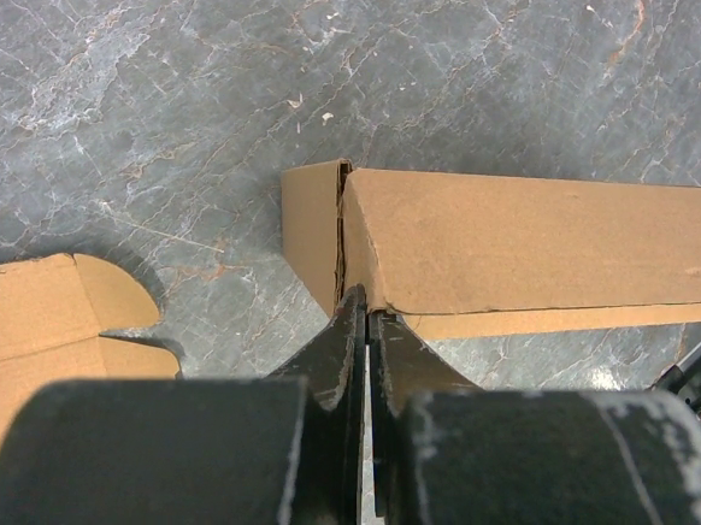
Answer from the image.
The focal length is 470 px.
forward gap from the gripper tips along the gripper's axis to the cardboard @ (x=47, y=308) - 0.068 metres.
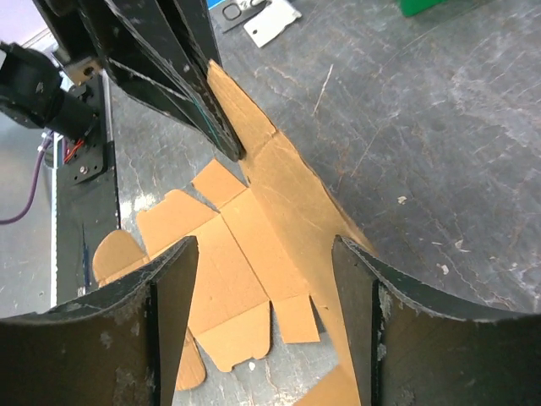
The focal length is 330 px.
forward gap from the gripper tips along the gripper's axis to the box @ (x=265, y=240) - 0.112 metres.
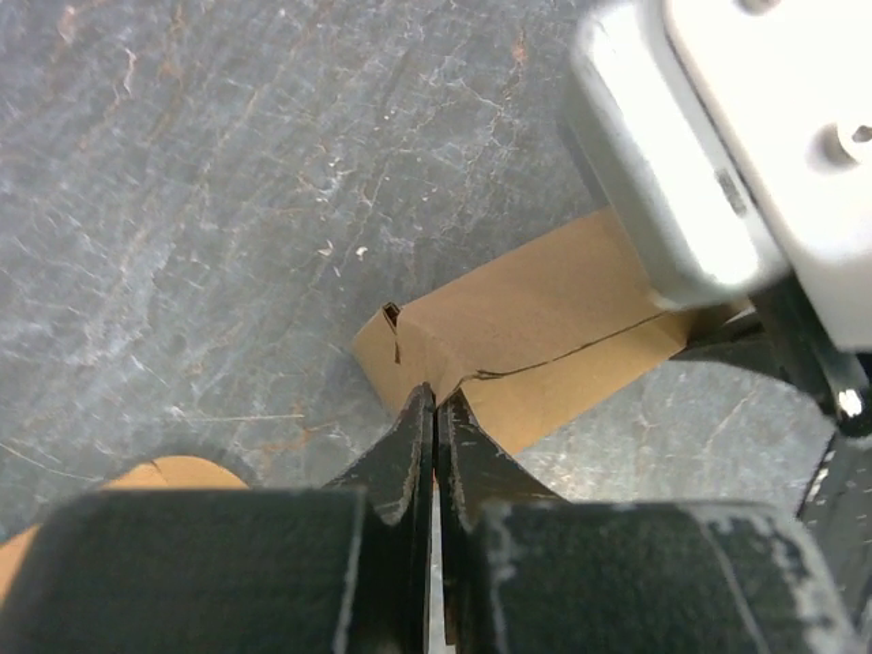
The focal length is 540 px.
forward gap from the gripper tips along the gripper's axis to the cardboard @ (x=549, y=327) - 0.017 metres.
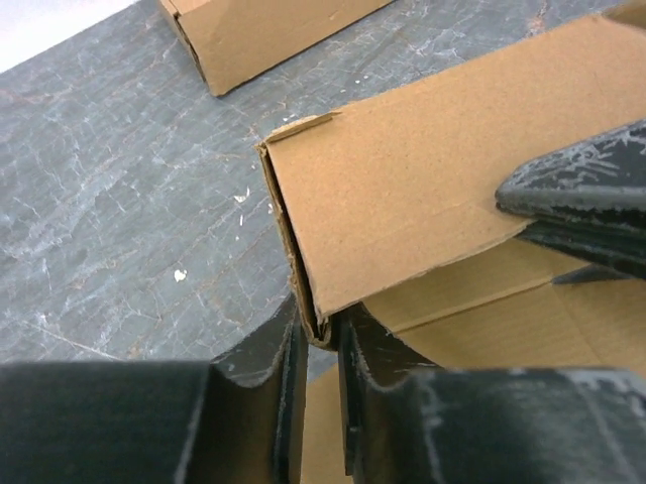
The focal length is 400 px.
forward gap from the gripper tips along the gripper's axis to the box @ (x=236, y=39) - 0.223 metres.
